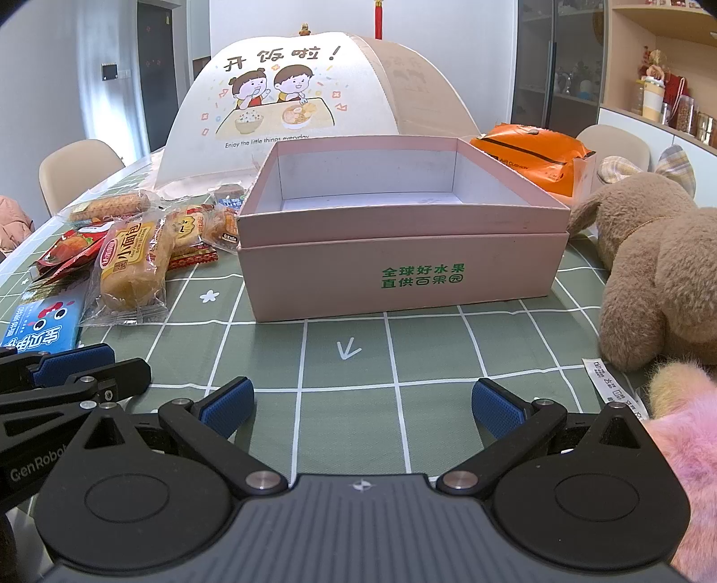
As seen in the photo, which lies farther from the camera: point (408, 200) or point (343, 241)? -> point (408, 200)
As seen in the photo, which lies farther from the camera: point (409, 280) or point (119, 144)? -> point (119, 144)
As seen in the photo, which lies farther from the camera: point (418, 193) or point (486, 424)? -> point (418, 193)
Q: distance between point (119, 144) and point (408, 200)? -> Just about 3064 mm.
